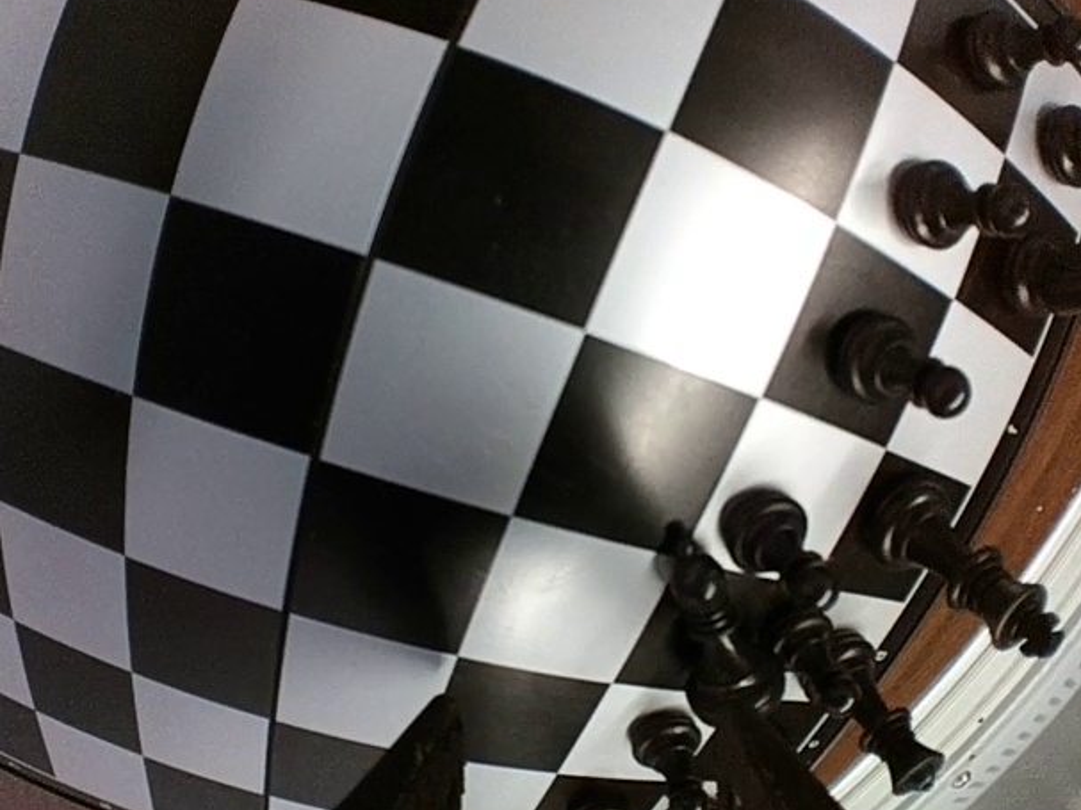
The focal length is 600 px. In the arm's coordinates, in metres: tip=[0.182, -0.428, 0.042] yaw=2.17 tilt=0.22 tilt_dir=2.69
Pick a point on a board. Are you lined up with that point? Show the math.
Board: pixel (421, 287)
Where the gripper would land: (576, 666)
Gap right in the image ≈ -0.023 m
Gap up in the image ≈ 0.071 m
Image right, in the arm's axes = (cos(yaw), sin(yaw)) = (cos(2.17), sin(2.17)) = (-0.564, 0.826)
Image up, in the arm's axes = (-sin(yaw), cos(yaw)) = (-0.826, -0.564)
Move = gap right × image right + gap up × image up = -0.023 × (-0.564, 0.826) + 0.071 × (-0.826, -0.564) = (-0.046, -0.059) m
Target = tip + move = (0.182, -0.428) + (-0.046, -0.059) = (0.136, -0.487) m
Length of the move = √((-0.046)² + (-0.059)²) = 0.075 m
Lined up (within 0.02 m)? 0.075 ≥ 0.02, so no
